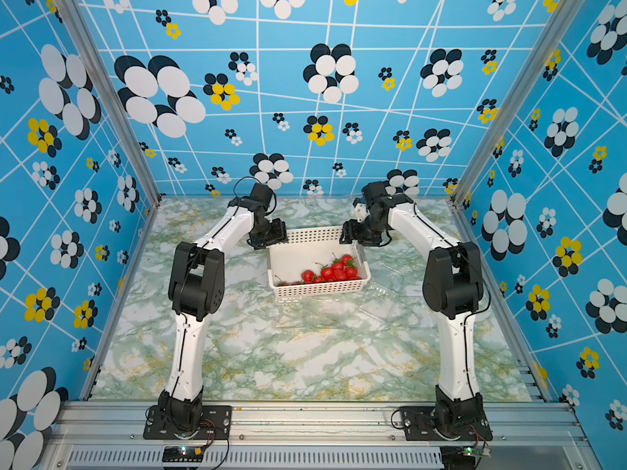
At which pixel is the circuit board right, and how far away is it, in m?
(455, 456), 0.715 m
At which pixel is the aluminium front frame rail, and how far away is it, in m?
(85, 435), 0.739 m
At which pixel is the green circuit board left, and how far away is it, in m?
(184, 453), 0.736 m
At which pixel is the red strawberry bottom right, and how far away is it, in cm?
(351, 273), 98.5 cm
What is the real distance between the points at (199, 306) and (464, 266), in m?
0.521
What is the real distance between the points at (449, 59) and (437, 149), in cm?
30.3
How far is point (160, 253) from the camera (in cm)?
107.3
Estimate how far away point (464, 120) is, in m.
1.012
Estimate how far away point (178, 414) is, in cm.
65.0
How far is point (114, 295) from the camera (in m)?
1.006
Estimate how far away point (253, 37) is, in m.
0.834
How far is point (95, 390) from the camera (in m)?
0.807
